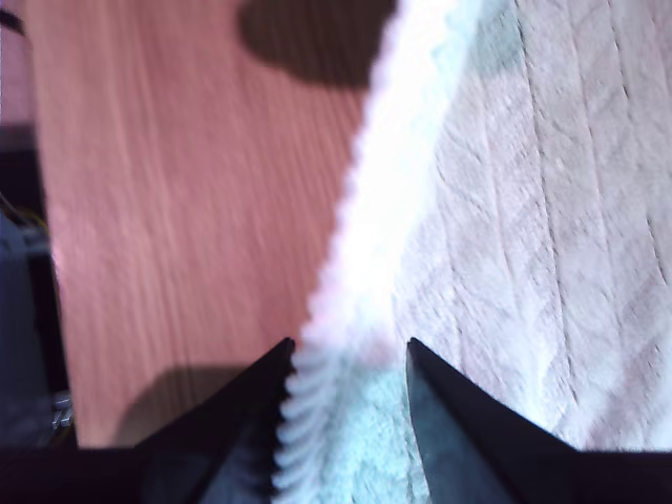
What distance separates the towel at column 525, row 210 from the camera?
16.1 cm
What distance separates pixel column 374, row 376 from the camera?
13.5 cm
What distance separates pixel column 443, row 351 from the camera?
14.6 cm
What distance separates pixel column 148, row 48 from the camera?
13.5 cm
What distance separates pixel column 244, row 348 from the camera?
13.1 cm
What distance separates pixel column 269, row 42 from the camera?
14.5 cm
